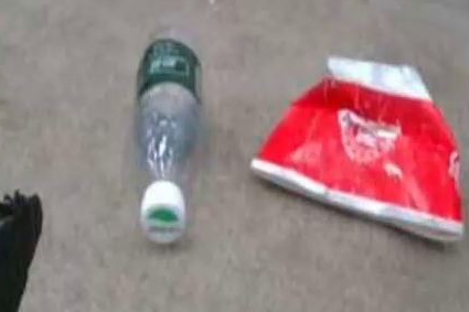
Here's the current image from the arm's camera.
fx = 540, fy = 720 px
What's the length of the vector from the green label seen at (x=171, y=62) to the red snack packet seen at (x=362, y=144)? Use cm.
15.9 cm
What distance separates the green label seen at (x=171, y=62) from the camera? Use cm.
43.3 cm
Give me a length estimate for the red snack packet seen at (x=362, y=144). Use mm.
137 mm
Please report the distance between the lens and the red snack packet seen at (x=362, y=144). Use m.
0.418 m
